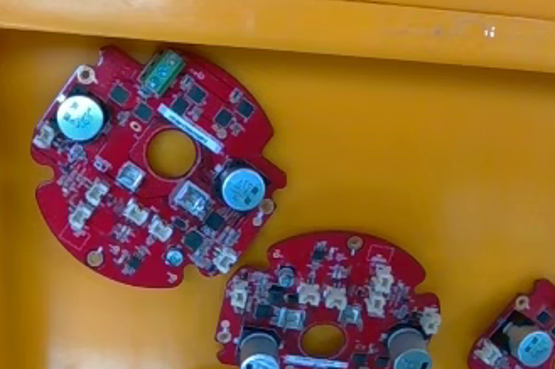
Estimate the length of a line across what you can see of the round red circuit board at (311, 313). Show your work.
Actual span ≈ 8.4 cm
Endpoints: (227, 290), (424, 344)
Span in pixels = √((424 − 227)² + (344 − 290)²) = 204 px
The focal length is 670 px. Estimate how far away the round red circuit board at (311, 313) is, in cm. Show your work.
Distance from the camera = focal length × actual span ÷ span in pixels = 670 × 8.4 ÷ 204 = 27.6 cm
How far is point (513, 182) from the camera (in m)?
0.274
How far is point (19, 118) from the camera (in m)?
0.251
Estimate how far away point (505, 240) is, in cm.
28.3
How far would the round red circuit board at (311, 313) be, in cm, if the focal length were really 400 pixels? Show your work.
Distance from the camera = focal length × actual span ÷ span in pixels = 400 × 8.4 ÷ 204 = 16.5 cm
